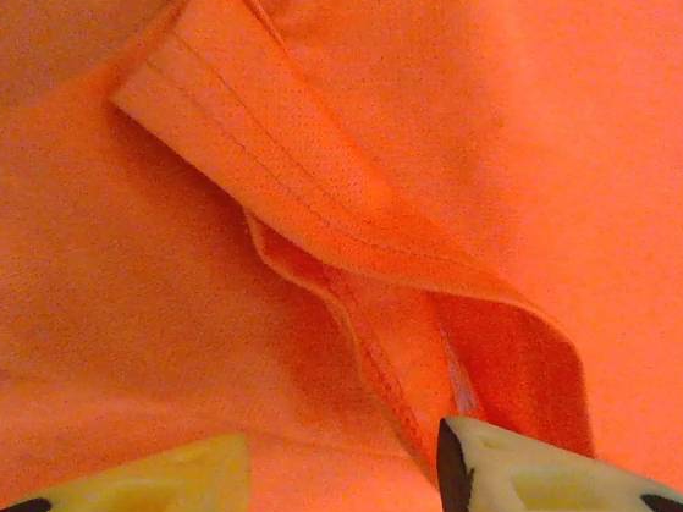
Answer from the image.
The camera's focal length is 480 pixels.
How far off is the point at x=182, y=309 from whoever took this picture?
I'd say 11.4 cm.
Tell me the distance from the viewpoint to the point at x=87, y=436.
Around 11.3 cm.
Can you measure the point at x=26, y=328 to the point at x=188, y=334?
Estimated: 3.4 cm.
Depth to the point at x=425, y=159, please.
Estimated at 12.8 cm.
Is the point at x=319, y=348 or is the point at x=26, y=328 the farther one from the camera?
Farther: the point at x=319, y=348
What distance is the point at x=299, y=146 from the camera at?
10.5 cm.
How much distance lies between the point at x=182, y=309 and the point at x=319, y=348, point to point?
About 3.6 cm, straight-line.
